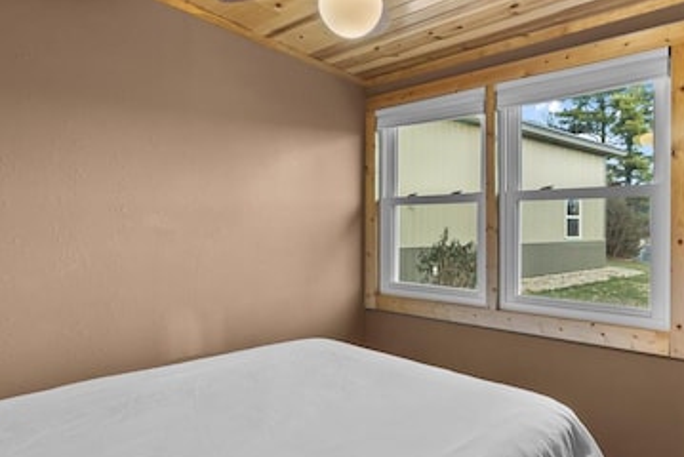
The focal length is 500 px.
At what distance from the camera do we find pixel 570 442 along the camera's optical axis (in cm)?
148

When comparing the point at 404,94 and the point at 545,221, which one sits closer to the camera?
the point at 545,221

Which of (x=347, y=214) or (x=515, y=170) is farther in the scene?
(x=347, y=214)

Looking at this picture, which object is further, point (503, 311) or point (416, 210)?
point (416, 210)

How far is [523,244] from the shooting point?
273 centimetres

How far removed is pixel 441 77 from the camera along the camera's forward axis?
3.06 metres

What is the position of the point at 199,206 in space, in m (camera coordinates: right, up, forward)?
(-0.71, 0.10, 2.68)

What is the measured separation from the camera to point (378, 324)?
3400 millimetres

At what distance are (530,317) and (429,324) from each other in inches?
27.5

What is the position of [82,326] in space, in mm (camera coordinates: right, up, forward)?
(-1106, -435, 2305)

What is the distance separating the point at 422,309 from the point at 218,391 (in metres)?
1.57

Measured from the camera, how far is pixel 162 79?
2.56 metres

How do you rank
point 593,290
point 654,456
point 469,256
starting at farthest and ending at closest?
point 469,256 > point 593,290 > point 654,456

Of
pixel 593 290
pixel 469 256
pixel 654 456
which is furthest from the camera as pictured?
pixel 469 256

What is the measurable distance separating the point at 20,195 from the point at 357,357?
152 centimetres

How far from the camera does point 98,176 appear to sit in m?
2.37

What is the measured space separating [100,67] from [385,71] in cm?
167

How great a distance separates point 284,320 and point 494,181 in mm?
1474

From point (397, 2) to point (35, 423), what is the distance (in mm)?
2144

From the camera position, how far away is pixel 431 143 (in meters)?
3.28

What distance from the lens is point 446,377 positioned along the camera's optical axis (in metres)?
1.89

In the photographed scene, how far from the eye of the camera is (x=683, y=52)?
2.03 meters

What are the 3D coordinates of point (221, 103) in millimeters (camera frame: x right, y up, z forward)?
(-609, 650, 2768)
